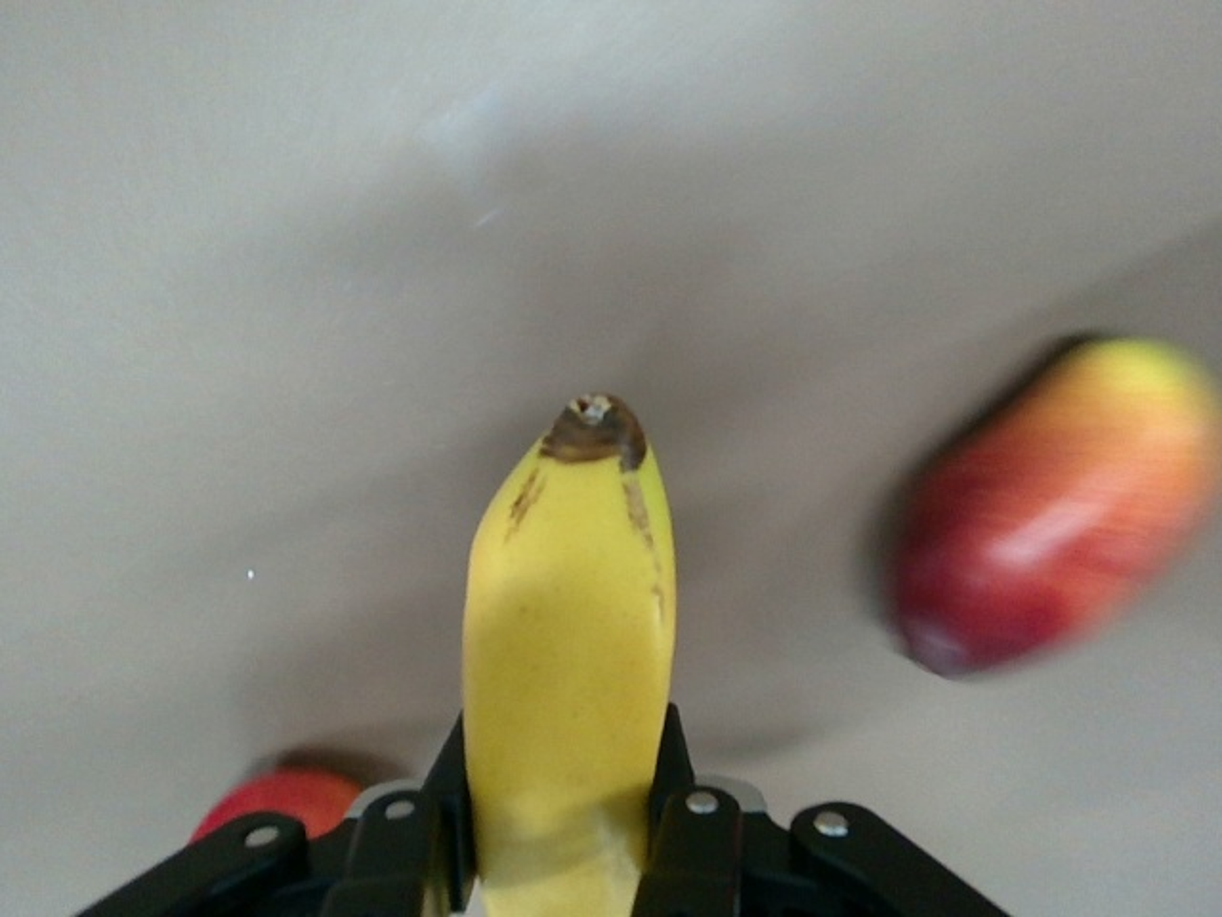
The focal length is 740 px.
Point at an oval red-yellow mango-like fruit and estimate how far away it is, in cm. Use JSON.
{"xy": [1045, 516], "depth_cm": 21.9}
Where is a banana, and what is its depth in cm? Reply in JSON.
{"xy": [569, 574], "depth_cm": 11.7}
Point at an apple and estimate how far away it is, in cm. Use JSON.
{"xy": [312, 793], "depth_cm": 28.5}
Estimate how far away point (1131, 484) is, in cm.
21.2
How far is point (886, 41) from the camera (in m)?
0.199
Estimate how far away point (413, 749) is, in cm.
30.7
